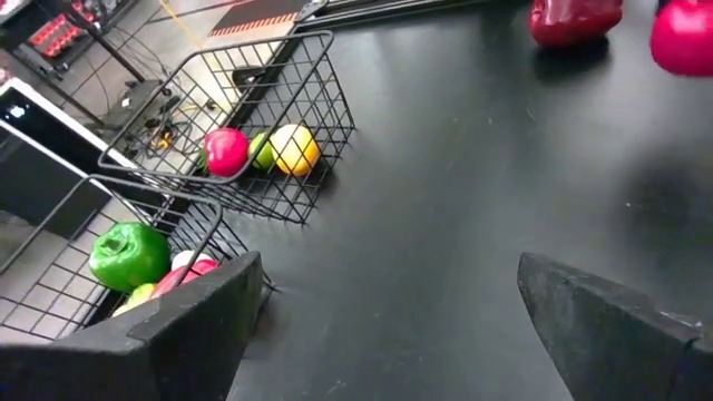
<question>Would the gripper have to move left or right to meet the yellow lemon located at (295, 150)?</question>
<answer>Left.</answer>
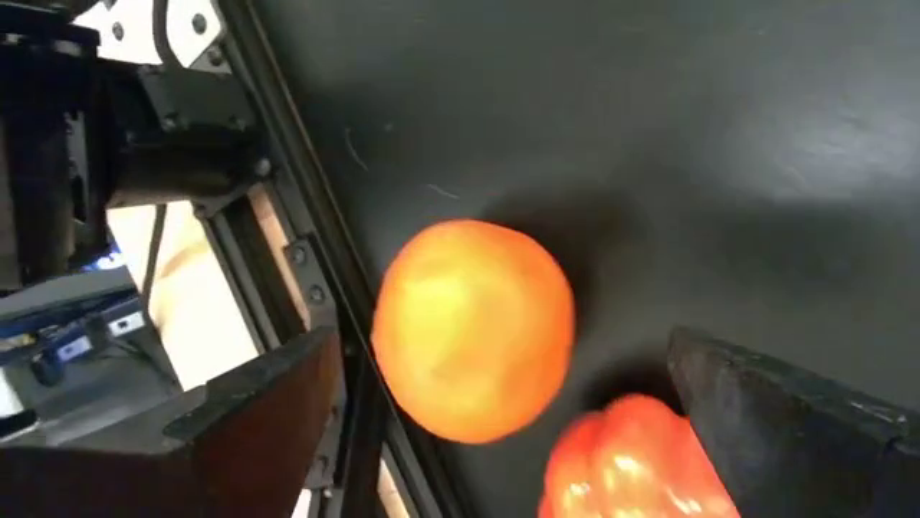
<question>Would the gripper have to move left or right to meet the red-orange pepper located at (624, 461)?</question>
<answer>Right.</answer>
